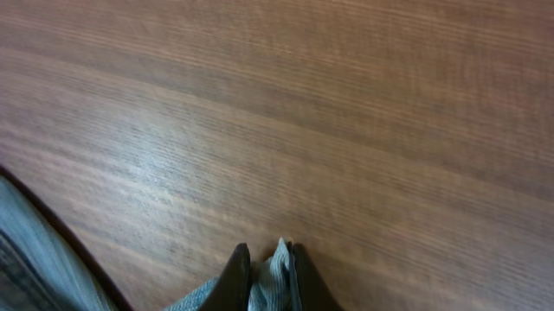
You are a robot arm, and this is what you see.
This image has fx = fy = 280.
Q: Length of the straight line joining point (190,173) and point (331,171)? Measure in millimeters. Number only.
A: 57
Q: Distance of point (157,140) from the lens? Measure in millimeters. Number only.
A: 121
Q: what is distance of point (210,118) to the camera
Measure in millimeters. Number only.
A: 120
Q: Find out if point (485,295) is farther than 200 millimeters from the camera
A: Nope.
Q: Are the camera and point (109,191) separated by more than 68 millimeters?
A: Yep.
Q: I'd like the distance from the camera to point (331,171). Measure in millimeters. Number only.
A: 107
